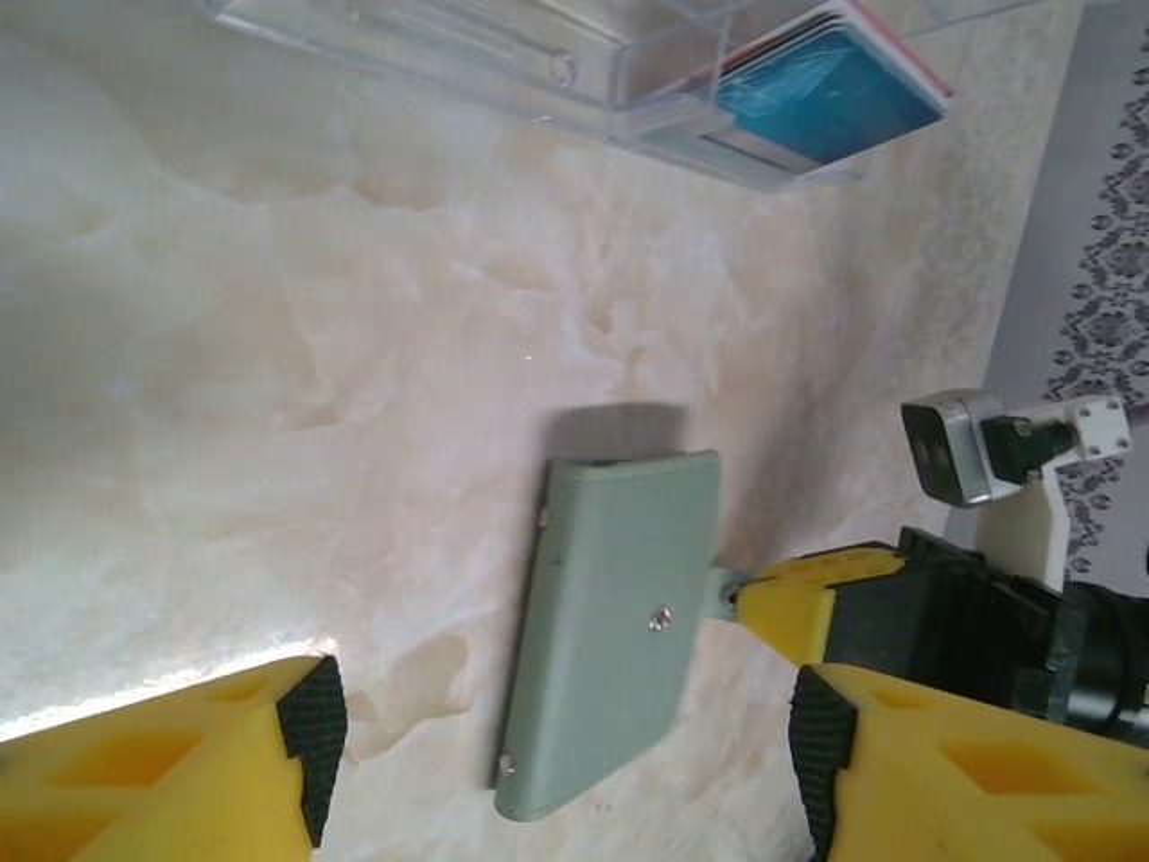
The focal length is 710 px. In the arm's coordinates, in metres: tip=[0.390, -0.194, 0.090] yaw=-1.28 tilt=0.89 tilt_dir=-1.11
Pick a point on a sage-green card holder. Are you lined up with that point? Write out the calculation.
Sage-green card holder: pixel (623, 548)
Spot straight below the gripper: (283, 536)
Gap right in the image ≈ 0.088 m
Gap up in the image ≈ -0.030 m
Image right, in the arm's axes = (cos(yaw), sin(yaw)) = (cos(-1.28), sin(-1.28)) = (0.287, -0.958)
Image up, in the arm's axes = (-sin(yaw), cos(yaw)) = (0.958, 0.287)
Move = gap right × image right + gap up × image up = 0.088 × (0.287, -0.958) + (-0.030) × (0.958, 0.287) = (-0.003, -0.093) m
Target = tip + move = (0.390, -0.194) + (-0.003, -0.093) = (0.387, -0.287) m
Length of the move = √((-0.003)² + (-0.093)²) = 0.093 m
Lined up (within 0.02 m)? 0.093 ≥ 0.02, so no
